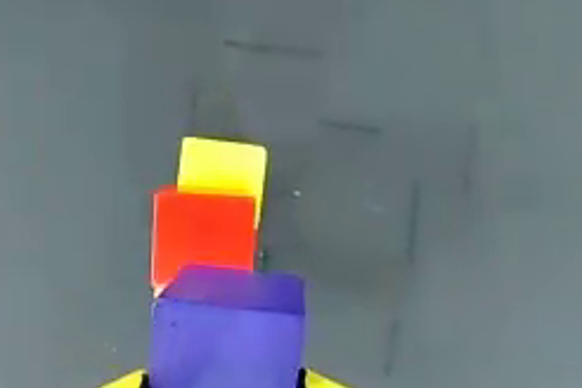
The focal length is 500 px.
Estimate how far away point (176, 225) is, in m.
0.148
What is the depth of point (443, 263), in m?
0.279
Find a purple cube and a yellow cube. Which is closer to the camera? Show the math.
Purple cube: at (228, 330), depth ≈ 9.3 cm
Yellow cube: at (211, 166), depth ≈ 17.7 cm
Comparison: 9.3 < 17.7
Closer to the camera: purple cube
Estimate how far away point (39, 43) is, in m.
0.251
